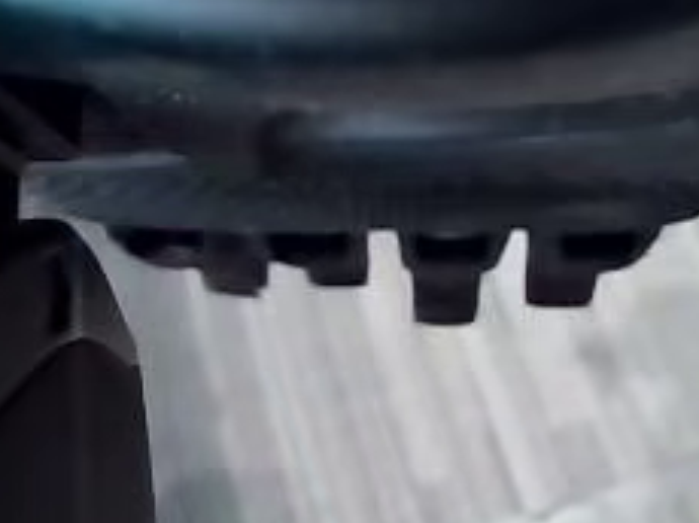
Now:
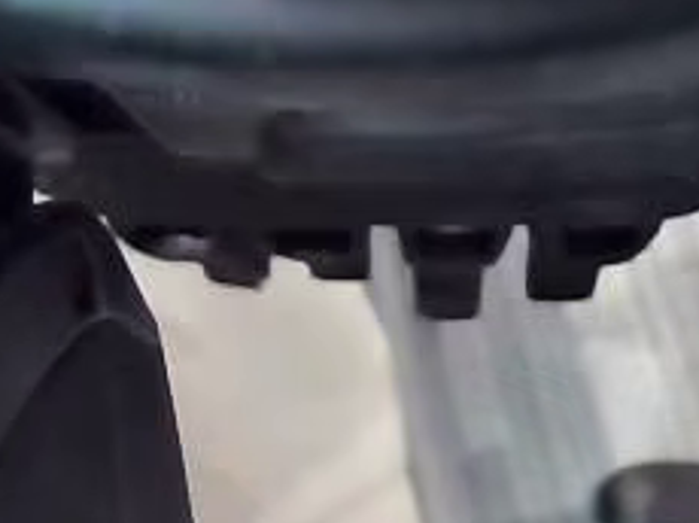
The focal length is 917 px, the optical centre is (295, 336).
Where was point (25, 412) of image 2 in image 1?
on the gripper
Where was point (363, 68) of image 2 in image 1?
on the gripper
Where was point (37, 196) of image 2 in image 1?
on the gripper
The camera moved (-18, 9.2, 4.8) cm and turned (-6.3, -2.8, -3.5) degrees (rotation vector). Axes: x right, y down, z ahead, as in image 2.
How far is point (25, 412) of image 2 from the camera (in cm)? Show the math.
Same point in image 1: it moves with the camera, so can't triangulate
Estimated depth: about 5.8 cm
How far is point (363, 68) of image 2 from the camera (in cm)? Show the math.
Same point in image 1: it moves with the camera, so can't triangulate
Estimated depth: about 5.2 cm
